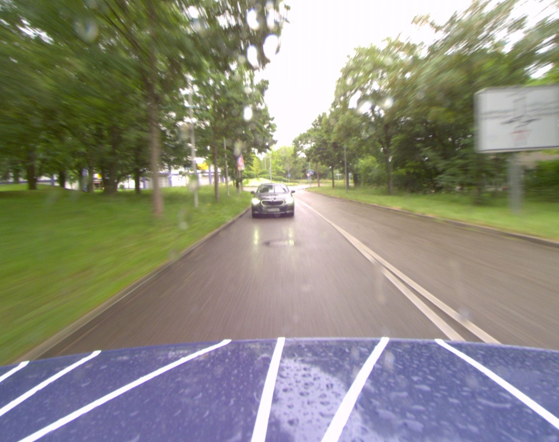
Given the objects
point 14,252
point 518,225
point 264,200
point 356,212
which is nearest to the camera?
point 14,252

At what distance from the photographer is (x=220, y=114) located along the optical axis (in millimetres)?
21244

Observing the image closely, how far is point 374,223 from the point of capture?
11.1 m

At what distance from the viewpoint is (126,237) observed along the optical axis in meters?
8.22

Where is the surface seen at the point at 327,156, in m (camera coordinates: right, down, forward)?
(5.98, -8.16, 37.77)

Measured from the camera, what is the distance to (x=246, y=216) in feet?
49.2

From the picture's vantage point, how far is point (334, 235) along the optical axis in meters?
8.94

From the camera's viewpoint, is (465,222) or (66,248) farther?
(465,222)

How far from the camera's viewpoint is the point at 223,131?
21.8 m

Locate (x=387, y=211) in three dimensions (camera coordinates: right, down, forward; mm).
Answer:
(5187, -502, 14786)

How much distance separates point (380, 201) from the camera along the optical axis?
1768 centimetres

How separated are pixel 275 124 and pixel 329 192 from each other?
9.05 metres

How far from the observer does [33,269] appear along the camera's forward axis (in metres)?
5.53

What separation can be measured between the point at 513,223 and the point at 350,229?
4266mm

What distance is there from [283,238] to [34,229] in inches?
255

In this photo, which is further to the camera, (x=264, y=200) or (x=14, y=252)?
(x=264, y=200)

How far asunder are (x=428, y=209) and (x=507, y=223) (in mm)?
4917

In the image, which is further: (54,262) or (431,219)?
(431,219)

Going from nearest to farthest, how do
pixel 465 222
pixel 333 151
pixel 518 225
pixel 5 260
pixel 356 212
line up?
pixel 5 260 < pixel 518 225 < pixel 465 222 < pixel 356 212 < pixel 333 151

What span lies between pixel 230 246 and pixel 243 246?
33 centimetres

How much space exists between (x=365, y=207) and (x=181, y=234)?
11.0 meters

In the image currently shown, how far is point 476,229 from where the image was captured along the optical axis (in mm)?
9155

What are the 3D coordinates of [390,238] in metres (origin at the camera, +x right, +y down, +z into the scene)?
(2.96, 0.44, 8.23)
